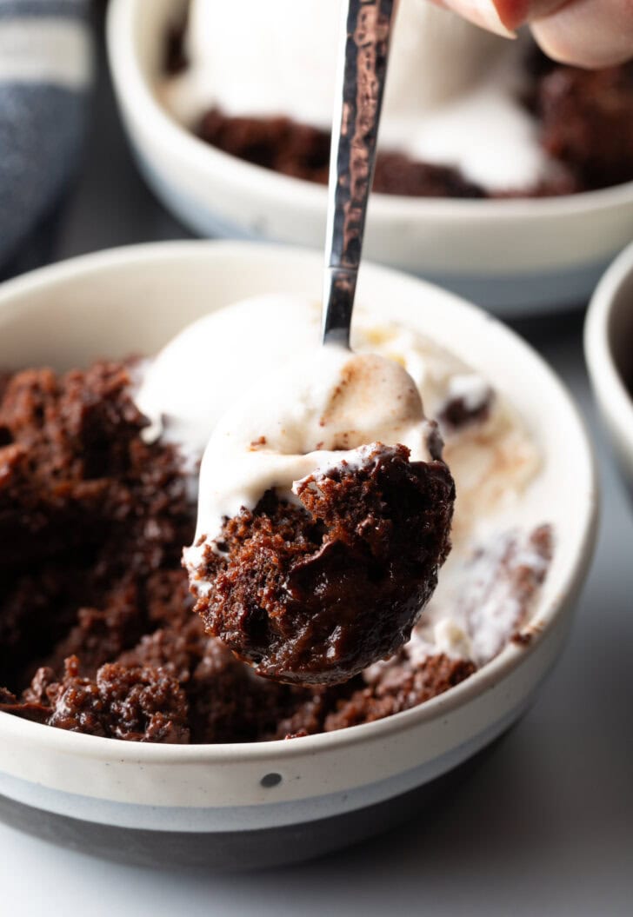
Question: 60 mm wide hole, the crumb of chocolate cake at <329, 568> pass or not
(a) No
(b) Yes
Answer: b

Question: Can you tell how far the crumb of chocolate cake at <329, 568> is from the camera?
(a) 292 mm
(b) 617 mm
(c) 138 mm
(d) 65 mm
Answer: a

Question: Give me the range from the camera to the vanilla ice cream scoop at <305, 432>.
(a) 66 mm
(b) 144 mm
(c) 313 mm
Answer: c

